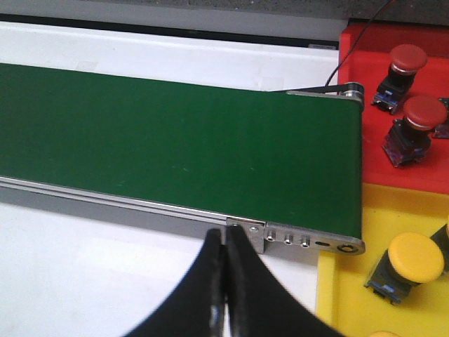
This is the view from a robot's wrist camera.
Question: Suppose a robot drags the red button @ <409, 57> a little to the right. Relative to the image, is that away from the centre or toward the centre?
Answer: Away from the centre.

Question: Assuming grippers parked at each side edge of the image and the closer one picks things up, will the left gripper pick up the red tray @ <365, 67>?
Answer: No.

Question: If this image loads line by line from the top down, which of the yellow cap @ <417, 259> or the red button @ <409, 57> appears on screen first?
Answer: The red button.

